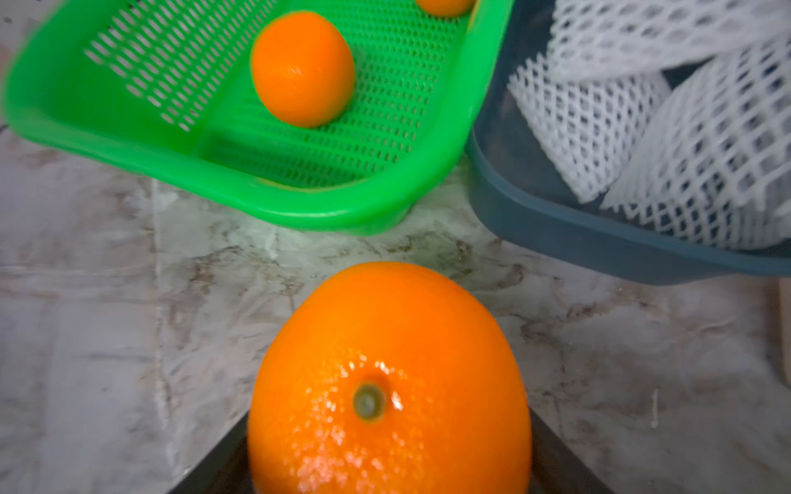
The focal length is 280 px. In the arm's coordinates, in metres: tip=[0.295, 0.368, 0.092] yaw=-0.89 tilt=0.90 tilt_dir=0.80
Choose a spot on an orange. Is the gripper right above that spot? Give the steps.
Orange: pixel (391, 398)
Where the gripper would land: (391, 403)
Offset right in the picture: about 0.007 m
Offset up in the picture: about 0.004 m
Picture right, in the arm's axes = (cos(yaw), sin(yaw)) = (cos(-0.89), sin(-0.89)) = (0.629, -0.777)
Picture up, in the arm's axes = (-sin(yaw), cos(yaw)) = (0.777, 0.629)
Move = offset right * picture right + offset up * picture up = 0.007 * (0.629, -0.777) + 0.004 * (0.777, 0.629) = (0.008, -0.003) m
New position = tip + move = (0.295, 0.368) + (0.008, -0.003) = (0.303, 0.365) m
Length of the move = sqrt(0.008^2 + (-0.003)^2) = 0.009 m
Lined up (within 0.02 m)? 0.009 < 0.02, so yes
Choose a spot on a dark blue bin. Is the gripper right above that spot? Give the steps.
Dark blue bin: pixel (523, 201)
Where the gripper would land: (391, 403)
Offset right in the picture: about 0.057 m
Offset up in the picture: about 0.074 m
Picture right, in the arm's axes = (cos(yaw), sin(yaw)) = (cos(-0.89), sin(-0.89)) = (0.629, -0.777)
Picture up, in the arm's axes = (-sin(yaw), cos(yaw)) = (0.777, 0.629)
Move = offset right * picture right + offset up * picture up = 0.057 * (0.629, -0.777) + 0.074 * (0.777, 0.629) = (0.093, 0.002) m
New position = tip + move = (0.295, 0.368) + (0.093, 0.002) = (0.388, 0.370) m
Length of the move = sqrt(0.093^2 + 0.002^2) = 0.093 m
Lined up (within 0.02 m)? 0.093 >= 0.02, so no
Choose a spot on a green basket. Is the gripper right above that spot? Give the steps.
Green basket: pixel (130, 86)
Where the gripper would land: (391, 403)
Offset right in the picture: about -0.190 m
Offset up in the picture: about 0.183 m
Picture right, in the arm's axes = (cos(yaw), sin(yaw)) = (cos(-0.89), sin(-0.89)) = (0.629, -0.777)
Picture up, in the arm's axes = (-sin(yaw), cos(yaw)) = (0.777, 0.629)
Move = offset right * picture right + offset up * picture up = -0.190 * (0.629, -0.777) + 0.183 * (0.777, 0.629) = (0.023, 0.263) m
New position = tip + move = (0.295, 0.368) + (0.023, 0.263) = (0.318, 0.631) m
Length of the move = sqrt(0.023^2 + 0.263^2) = 0.264 m
Lined up (within 0.02 m)? 0.264 >= 0.02, so no
